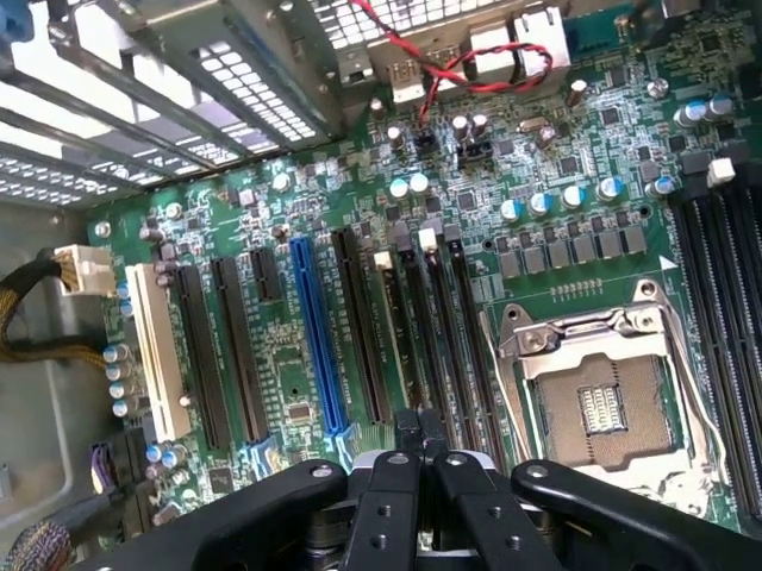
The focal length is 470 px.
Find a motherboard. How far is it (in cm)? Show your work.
Location: (482, 267)
Opposite edges: (115, 264), (690, 268)
Size in pixels = sqrt((690 - 115)**2 + (268 - 264)**2) = 575 px
Real size ~ 26.9 cm
Distance = focal length * real size / size in pixels = 470 * 26.9 / 575 = 22.0 cm
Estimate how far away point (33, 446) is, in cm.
20.1
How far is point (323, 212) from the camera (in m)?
0.222
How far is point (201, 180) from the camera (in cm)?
23.2
